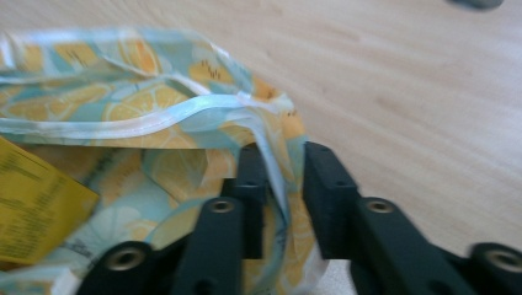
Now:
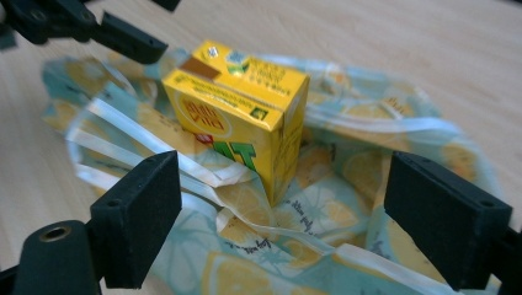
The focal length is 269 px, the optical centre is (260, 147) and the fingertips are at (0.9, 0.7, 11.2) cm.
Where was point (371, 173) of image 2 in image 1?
[186, 172]
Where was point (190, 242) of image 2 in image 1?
out of view
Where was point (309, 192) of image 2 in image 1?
[99, 220]
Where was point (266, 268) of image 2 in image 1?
out of view
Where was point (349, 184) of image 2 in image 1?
[161, 191]
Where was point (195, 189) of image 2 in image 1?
out of view
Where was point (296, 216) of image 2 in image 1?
[76, 262]
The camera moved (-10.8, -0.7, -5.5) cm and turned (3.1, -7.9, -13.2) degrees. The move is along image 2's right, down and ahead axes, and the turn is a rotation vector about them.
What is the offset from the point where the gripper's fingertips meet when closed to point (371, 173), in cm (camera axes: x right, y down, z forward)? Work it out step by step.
In image 1: (186, 172)
Lens distortion: small
Without the rotation = (186, 172) rotated by (-3.1, 7.9, 13.2) degrees = (219, 173)
Parallax in x = 219 - 371 = -152 px
Pixels from centre = 219 - 260 = -41 px
Depth = (focal length × move right - pixels from centre × move ahead) / parallax = (269 × (-10.8) - (-41) × (-5.5)) / (-152) = (-2905.2 - 225.5) / (-152) = -3130.7 / (-152) = 20.6 cm
Right of the camera = (x - centre x) × depth / focal length = (371 - 260) × 20.6 / 269 = 8.5 cm
Down from the camera = (y - centre y) × depth / focal length = (173 - 147) × 20.6 / 269 = 2.0 cm
From the fingertips = (right, down, depth) - fingertips = (8.5, 2.0, 20.6) - (0.9, 0.7, 11.2) = (7.6, 1.3, 9.4) cm
If I closed now, would that point be between the fingertips? no
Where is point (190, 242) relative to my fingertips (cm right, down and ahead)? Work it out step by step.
In image 1: out of view, so can't triangulate
Depth ≈ 15.3 cm
Right of the camera = (x - centre x) × depth / focal length = (190 - 260) × 15.3 / 269 = -4.0 cm
Down from the camera = (y - centre y) × depth / focal length = (242 - 147) × 15.3 / 269 = 5.4 cm
From the fingertips = (right, down, depth) - fingertips = (-4.0, 5.4, 15.3) - (0.9, 0.7, 11.2) = (-4.9, 4.7, 4.1) cm
If I closed now, would that point be between the fingertips? no
